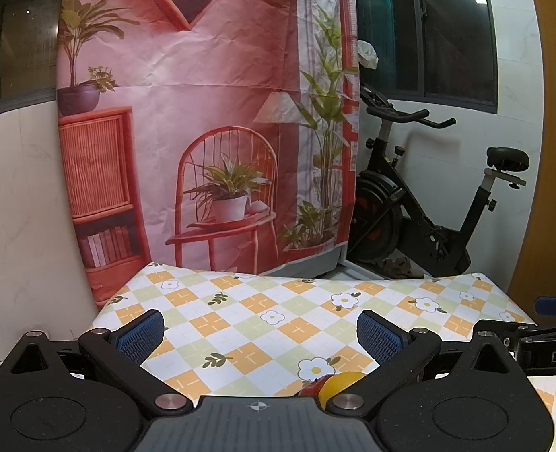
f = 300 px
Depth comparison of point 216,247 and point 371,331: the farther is point 216,247.
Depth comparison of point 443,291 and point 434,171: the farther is point 434,171.
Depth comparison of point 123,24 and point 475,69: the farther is point 475,69.
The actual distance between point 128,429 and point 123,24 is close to 940 mm.
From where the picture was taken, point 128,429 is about 44 mm away.
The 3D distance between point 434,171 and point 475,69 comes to 659 mm.
